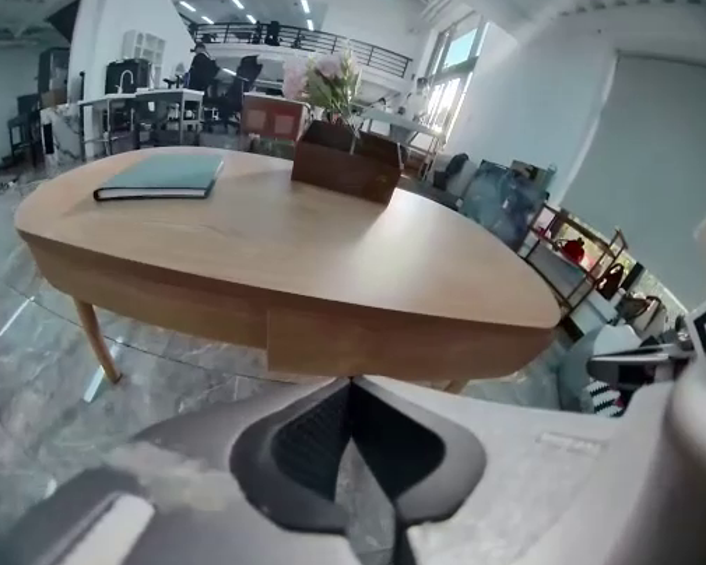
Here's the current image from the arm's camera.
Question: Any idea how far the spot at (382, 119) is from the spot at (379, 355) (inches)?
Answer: Estimated: 122in.

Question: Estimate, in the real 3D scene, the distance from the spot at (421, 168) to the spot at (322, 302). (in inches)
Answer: My estimate is 145in.

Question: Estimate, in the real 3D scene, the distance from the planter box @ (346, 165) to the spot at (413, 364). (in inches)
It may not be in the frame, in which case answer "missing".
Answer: Straight line: 13in.

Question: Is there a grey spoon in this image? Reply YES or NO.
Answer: NO

